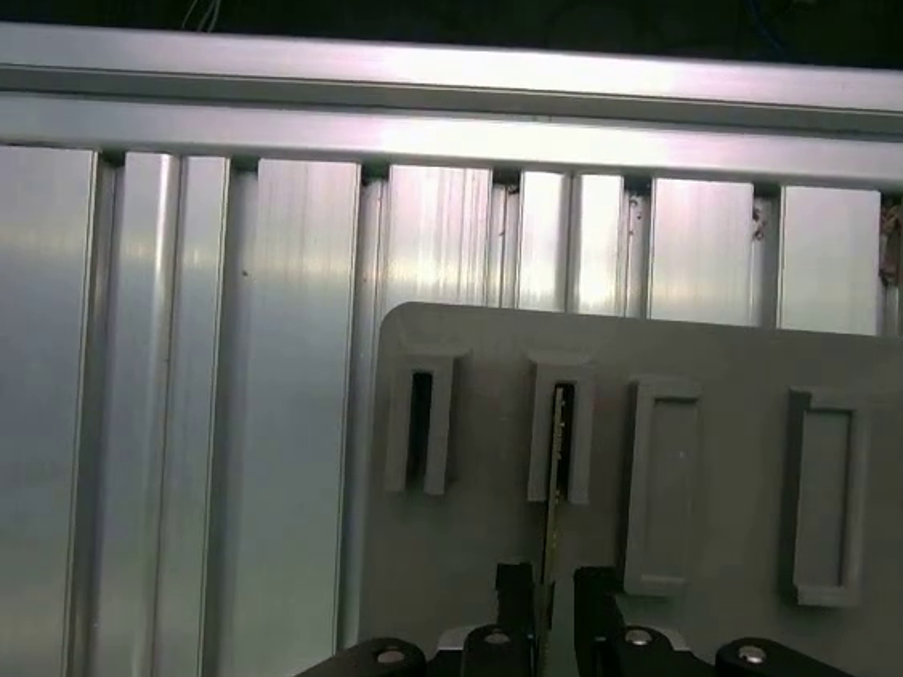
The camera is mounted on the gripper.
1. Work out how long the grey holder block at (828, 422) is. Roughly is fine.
6 centimetres
